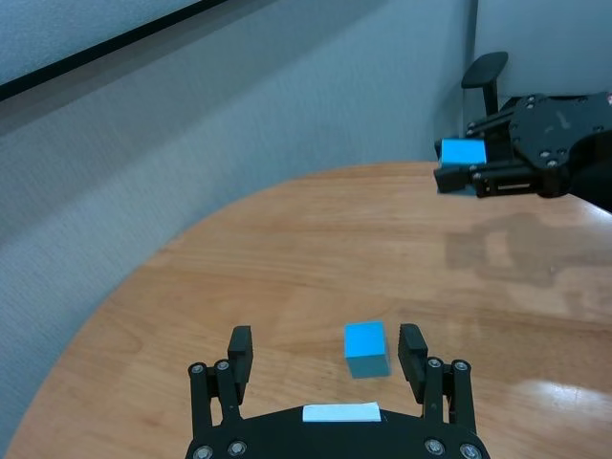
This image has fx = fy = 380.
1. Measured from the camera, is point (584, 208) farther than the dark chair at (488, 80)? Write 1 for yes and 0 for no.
0
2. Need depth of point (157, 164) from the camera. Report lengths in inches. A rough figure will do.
Roughly 20 in from the viewpoint.
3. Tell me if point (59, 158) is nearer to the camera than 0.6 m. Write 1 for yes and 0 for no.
1
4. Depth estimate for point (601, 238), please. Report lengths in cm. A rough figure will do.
33 cm, roughly.
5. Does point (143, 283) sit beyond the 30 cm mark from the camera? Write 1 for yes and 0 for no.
1
